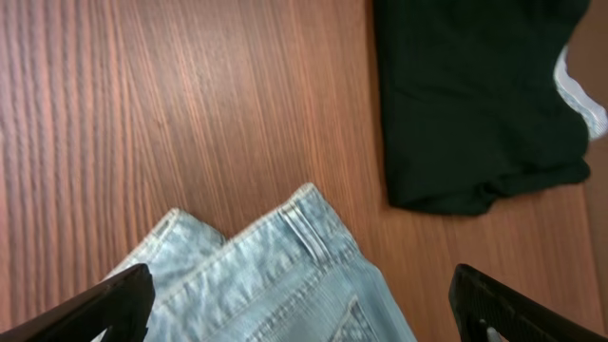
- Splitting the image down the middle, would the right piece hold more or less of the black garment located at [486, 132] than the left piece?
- More.
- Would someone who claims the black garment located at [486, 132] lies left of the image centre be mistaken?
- Yes.
